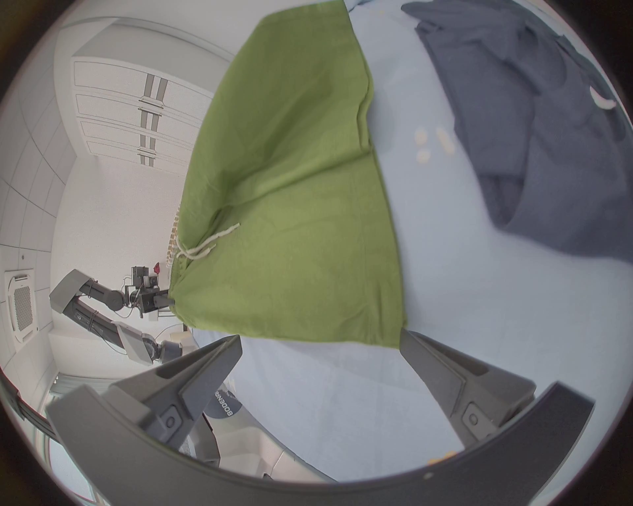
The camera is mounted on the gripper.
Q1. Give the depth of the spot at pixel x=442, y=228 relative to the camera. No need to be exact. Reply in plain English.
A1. Measured from the camera, the spot at pixel x=442, y=228 is 89 mm away.

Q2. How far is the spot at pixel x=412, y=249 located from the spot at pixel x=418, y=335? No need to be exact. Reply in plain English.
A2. As the crow flies, the spot at pixel x=412, y=249 to the spot at pixel x=418, y=335 is 52 mm.

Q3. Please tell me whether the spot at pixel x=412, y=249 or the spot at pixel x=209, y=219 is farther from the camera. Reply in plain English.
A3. Seen from the camera, of the spot at pixel x=412, y=249 and the spot at pixel x=209, y=219 the further one is the spot at pixel x=209, y=219.

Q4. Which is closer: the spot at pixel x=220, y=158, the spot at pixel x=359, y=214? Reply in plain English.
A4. The nearer to the camera, of the spot at pixel x=220, y=158 and the spot at pixel x=359, y=214, is the spot at pixel x=359, y=214.

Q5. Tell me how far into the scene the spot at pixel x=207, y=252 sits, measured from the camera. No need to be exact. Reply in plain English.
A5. In camera coordinates, the spot at pixel x=207, y=252 has a depth of 322 mm.

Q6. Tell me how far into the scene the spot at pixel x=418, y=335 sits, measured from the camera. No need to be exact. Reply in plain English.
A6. Looking through the camera, the spot at pixel x=418, y=335 is about 75 mm away.

